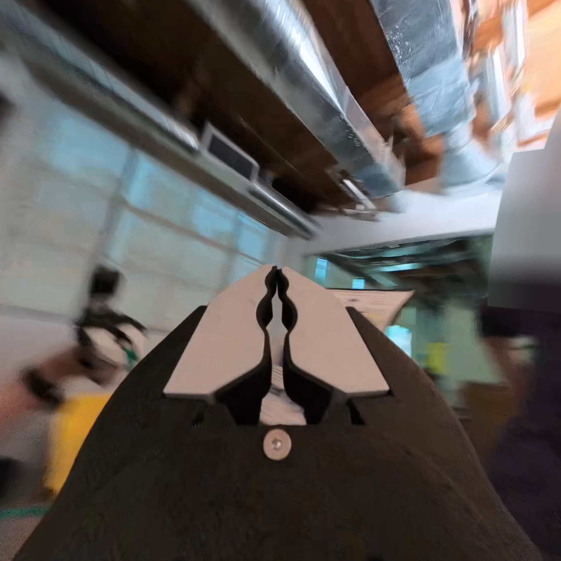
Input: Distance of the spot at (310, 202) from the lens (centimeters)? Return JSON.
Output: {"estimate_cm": 422.1}
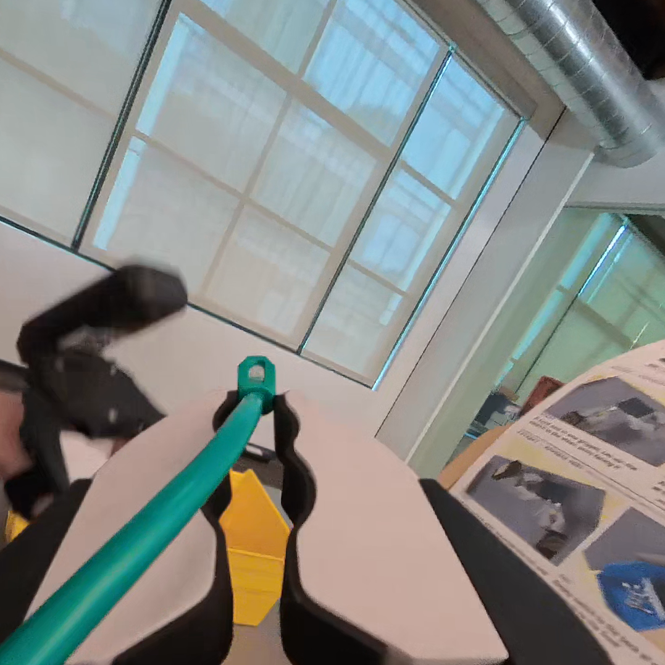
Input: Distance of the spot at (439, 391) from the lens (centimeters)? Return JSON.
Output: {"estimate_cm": 363.4}
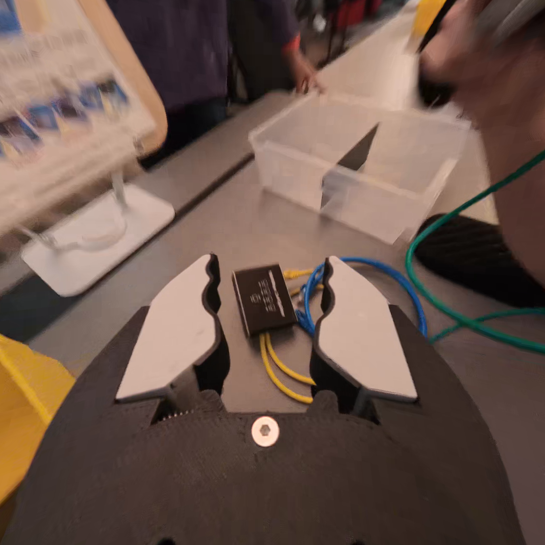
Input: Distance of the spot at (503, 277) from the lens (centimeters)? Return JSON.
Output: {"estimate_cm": 30.0}
